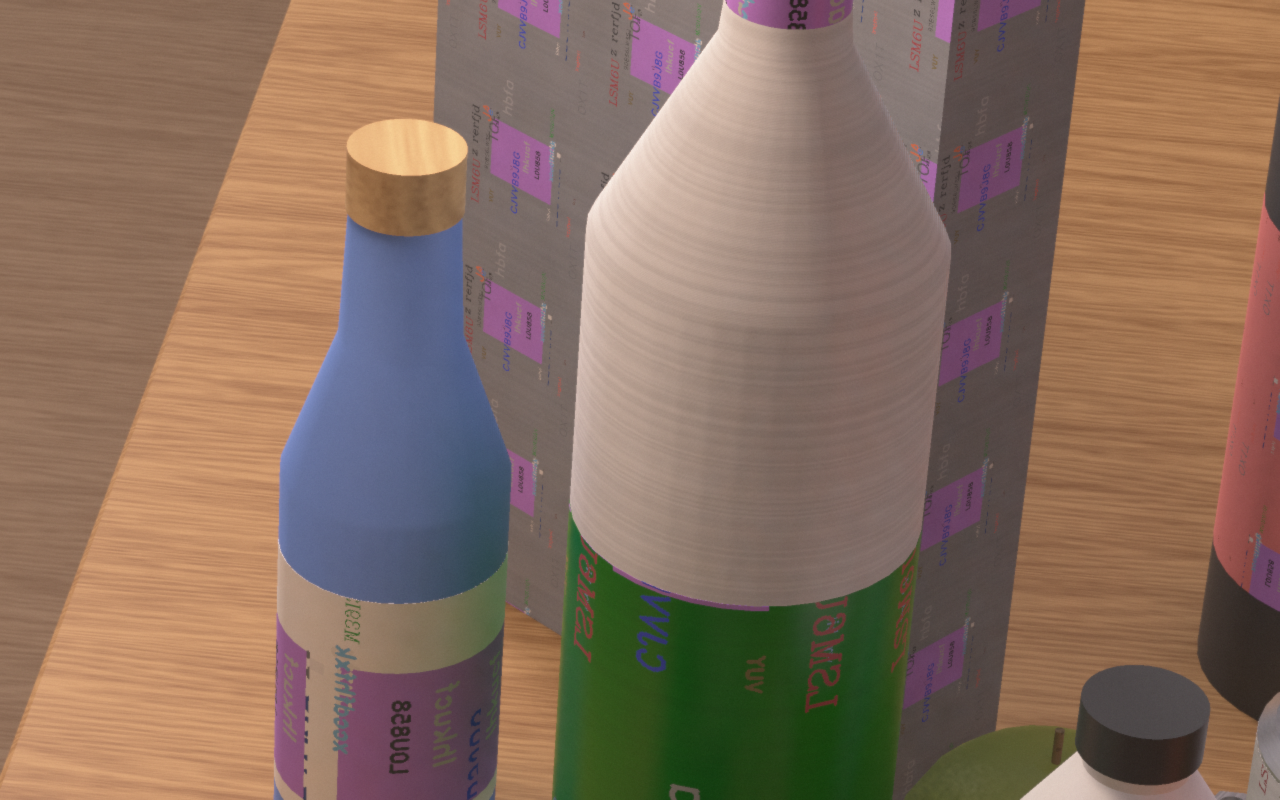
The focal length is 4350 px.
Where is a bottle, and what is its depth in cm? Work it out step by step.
Position in the image: (394, 507)
Edge pixels: (281, 458), (510, 463)
Size in pixels = √((510 − 281)² + (463 − 458)²) = 229 px
Actual size ≈ 5.9 cm
Distance from the camera = focal length × actual size / size in pixels = 4350 × 5.9 / 229 = 112.1 cm
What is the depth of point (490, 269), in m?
1.27
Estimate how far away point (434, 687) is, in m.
1.13
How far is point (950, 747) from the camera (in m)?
1.25
